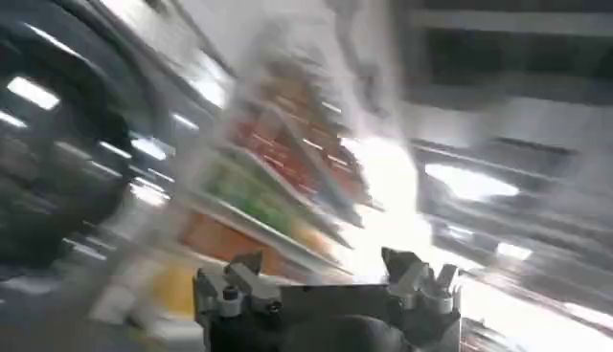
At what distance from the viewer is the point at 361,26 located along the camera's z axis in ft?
9.072

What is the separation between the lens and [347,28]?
2.625 m
